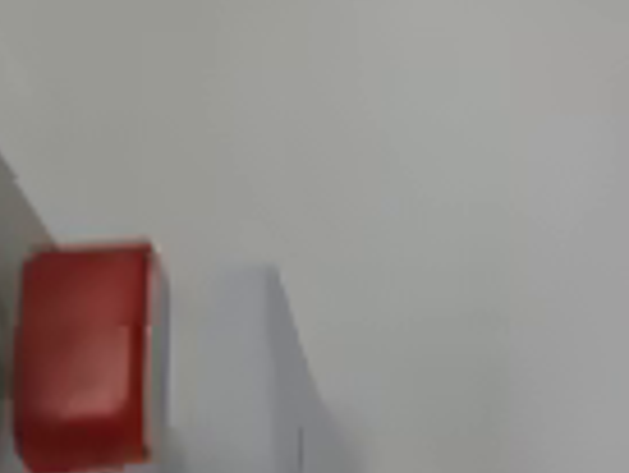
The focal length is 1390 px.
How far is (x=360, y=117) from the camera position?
415 millimetres

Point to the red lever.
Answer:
(89, 360)

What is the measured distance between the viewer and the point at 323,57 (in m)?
0.43

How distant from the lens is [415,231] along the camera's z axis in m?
0.39

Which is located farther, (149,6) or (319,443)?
(149,6)

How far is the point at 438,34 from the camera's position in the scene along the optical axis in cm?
42.8

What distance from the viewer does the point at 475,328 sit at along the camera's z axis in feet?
1.19

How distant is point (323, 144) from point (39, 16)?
0.12 metres

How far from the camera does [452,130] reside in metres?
0.40

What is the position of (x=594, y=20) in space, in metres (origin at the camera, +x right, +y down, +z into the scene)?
(0.084, -0.065, 0.419)

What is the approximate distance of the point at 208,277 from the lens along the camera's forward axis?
1.276ft

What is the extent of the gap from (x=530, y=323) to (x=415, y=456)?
48 millimetres

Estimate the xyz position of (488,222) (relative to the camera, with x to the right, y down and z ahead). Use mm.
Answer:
(48, -4, 382)

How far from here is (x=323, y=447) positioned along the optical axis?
1.068 feet

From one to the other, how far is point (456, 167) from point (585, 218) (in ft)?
0.13

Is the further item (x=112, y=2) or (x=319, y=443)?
(x=112, y=2)

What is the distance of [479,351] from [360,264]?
4.4 cm
